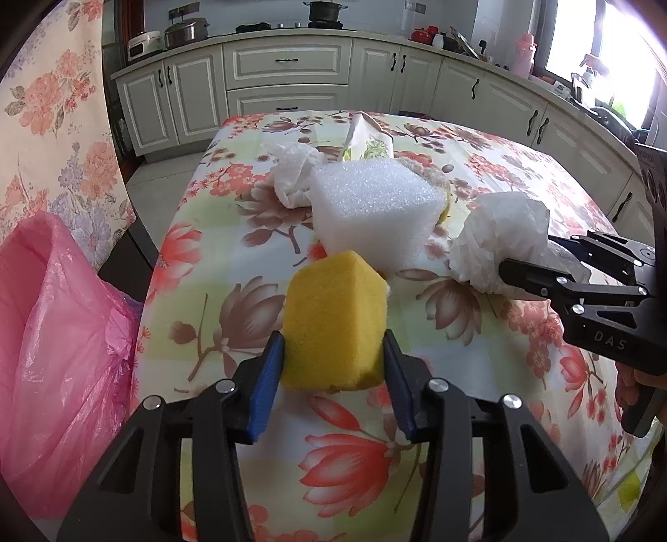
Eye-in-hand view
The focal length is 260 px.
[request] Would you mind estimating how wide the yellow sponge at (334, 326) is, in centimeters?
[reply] 5 cm
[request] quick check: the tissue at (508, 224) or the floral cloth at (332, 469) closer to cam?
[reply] the floral cloth
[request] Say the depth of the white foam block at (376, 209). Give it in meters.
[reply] 0.13 m
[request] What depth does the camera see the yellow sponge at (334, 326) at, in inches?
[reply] 4 in
